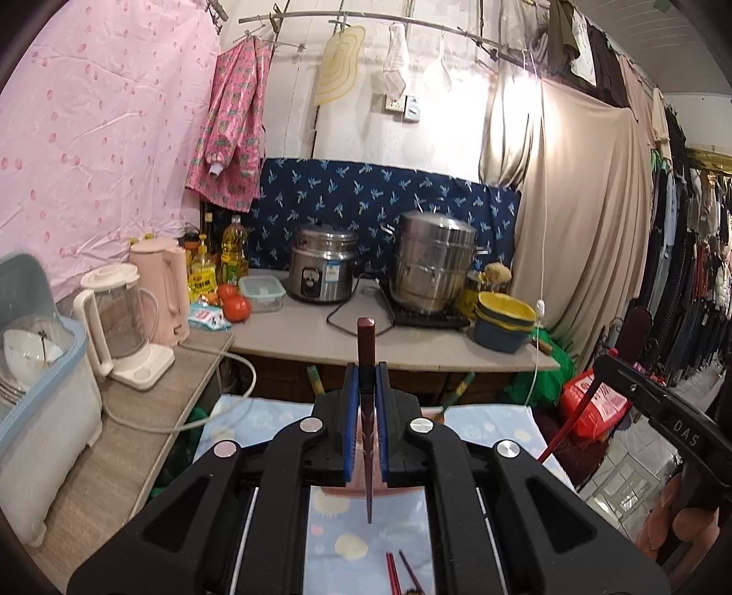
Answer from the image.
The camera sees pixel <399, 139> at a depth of 114.4 cm.
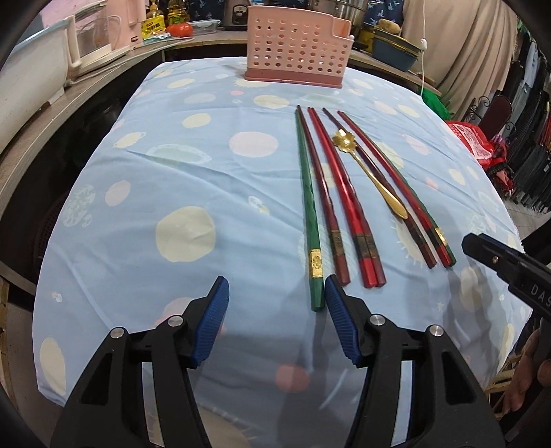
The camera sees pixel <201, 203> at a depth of 15.5 cm.
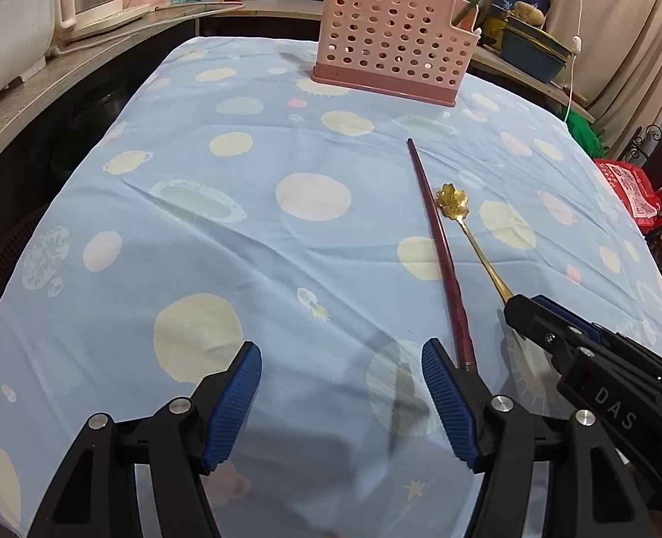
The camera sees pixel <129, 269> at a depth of 14.4 cm.
